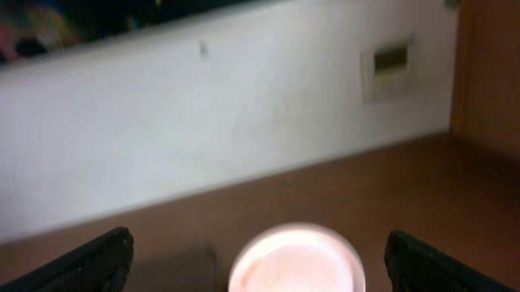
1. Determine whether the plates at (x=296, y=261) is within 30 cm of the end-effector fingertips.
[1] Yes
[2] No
2
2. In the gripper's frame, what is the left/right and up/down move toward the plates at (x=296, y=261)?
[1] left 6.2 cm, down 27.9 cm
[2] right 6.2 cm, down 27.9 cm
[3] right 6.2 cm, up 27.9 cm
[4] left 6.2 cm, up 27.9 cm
2
